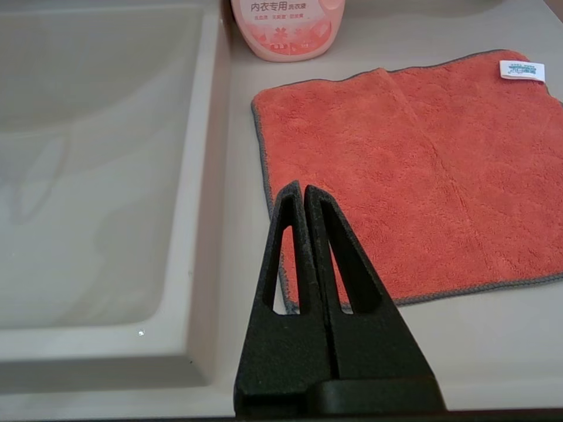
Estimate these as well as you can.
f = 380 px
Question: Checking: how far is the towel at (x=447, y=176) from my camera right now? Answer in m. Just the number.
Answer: 0.290

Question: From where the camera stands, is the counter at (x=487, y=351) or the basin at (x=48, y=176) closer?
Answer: counter

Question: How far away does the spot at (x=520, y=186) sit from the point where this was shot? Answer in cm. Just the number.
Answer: 28.5

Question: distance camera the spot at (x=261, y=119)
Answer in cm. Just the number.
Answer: 32.5

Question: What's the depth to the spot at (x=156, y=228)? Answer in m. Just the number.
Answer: 0.305

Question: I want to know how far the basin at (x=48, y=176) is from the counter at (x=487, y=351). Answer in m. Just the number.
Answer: 0.398

